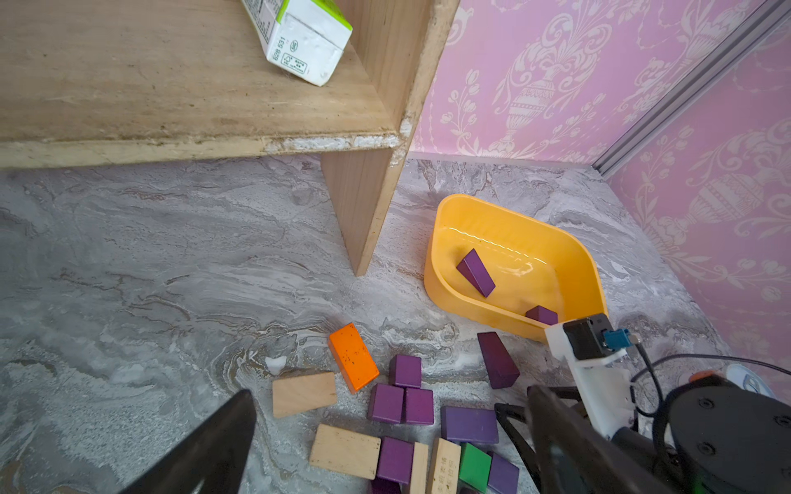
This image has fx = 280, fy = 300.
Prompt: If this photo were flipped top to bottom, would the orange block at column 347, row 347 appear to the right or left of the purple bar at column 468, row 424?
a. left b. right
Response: a

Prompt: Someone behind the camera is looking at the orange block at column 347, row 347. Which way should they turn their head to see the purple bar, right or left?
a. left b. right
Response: b

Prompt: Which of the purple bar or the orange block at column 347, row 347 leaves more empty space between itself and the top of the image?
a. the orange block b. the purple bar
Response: b

